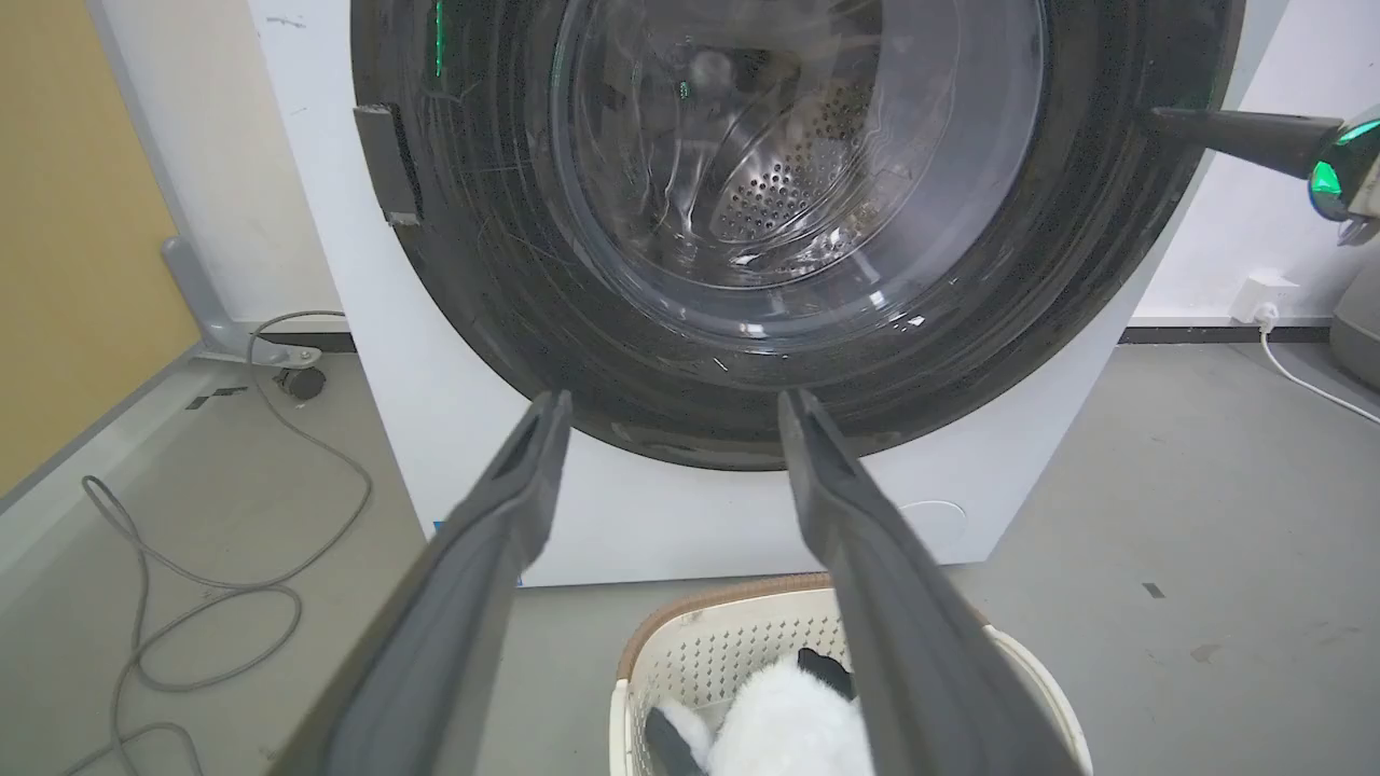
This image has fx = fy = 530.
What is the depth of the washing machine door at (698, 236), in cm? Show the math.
Actual size ≈ 47.5 cm
Edge pixels: (397, 236), (1159, 236)
Apparent size = 1159 − 397 = 762 px
Distance from the camera = focal length × actual size ÷ apparent size = 530 × 47.5 ÷ 762 = 33.0 cm
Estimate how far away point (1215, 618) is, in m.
0.58
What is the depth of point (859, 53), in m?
0.33
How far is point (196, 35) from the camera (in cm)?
67.2
